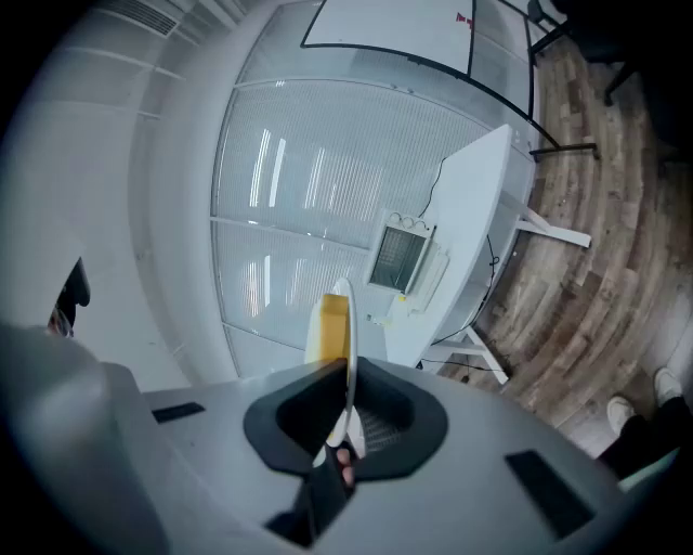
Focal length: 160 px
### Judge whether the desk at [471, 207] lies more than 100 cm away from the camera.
no

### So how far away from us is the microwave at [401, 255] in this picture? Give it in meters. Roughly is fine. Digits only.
1.01

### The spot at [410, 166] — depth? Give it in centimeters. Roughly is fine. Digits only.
83

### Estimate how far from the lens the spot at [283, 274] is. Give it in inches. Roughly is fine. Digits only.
47

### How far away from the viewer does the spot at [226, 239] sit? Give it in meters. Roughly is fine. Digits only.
1.12

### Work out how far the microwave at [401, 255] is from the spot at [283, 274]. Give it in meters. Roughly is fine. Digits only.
0.85

